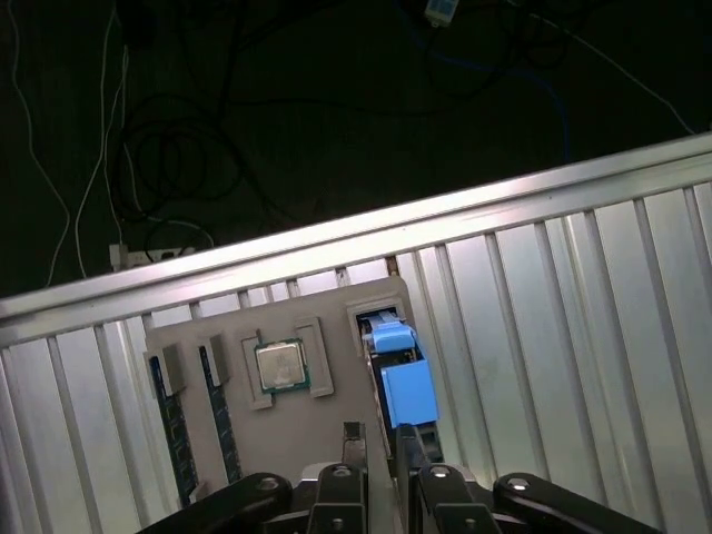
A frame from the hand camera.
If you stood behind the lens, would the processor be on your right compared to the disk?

No.

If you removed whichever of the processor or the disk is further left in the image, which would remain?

The disk.

